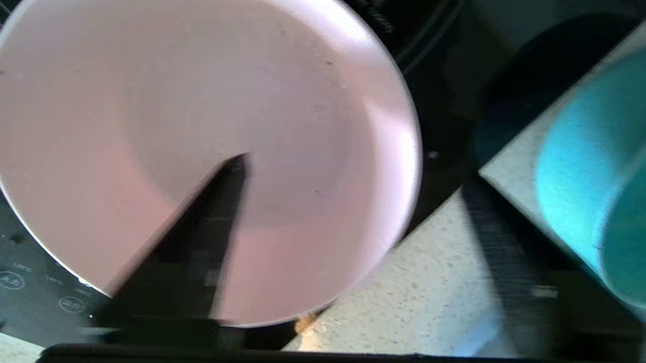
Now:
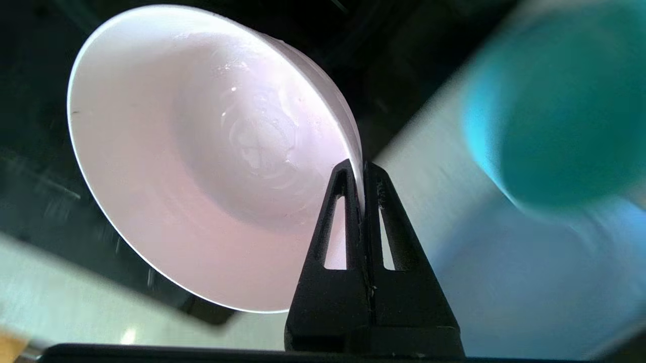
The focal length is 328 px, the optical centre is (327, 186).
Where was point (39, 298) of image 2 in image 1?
out of view
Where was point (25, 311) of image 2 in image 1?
out of view
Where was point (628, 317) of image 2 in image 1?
out of view
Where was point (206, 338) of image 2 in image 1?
out of view
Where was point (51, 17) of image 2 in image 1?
out of view
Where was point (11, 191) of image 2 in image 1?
out of view
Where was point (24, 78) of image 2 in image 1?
out of view
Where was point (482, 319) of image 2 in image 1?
out of view
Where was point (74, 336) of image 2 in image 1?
out of view
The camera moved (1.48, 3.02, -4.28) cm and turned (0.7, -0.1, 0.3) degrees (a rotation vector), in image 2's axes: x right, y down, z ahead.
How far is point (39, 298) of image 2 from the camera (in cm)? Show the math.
Same point in image 1: out of view, so can't triangulate
Depth by eye ~ 24.5 cm
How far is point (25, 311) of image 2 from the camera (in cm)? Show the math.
Same point in image 1: out of view, so can't triangulate
Depth by eye ~ 24.9 cm
